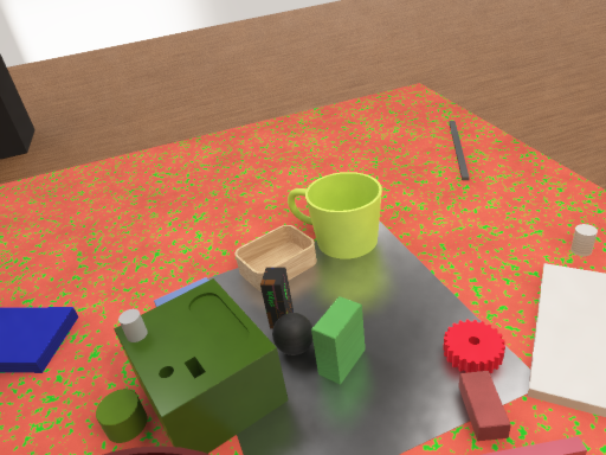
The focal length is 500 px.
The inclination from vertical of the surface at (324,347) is 0°.
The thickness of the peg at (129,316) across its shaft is 1.9 cm.
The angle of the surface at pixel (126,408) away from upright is 89°.
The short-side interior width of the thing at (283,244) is 6.1 cm.
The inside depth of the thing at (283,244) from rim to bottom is 2.7 cm.
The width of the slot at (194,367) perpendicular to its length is 1.1 cm.
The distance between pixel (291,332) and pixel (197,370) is 9.9 cm.
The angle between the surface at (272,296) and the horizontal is 90°.
